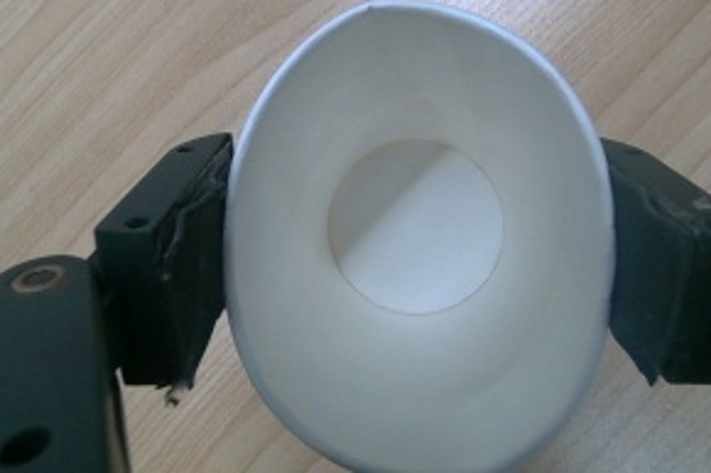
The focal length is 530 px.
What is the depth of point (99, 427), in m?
0.049
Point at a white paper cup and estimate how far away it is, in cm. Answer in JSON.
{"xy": [430, 270], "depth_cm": 14.7}
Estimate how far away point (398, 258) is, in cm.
15.0
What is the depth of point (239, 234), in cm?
9.0
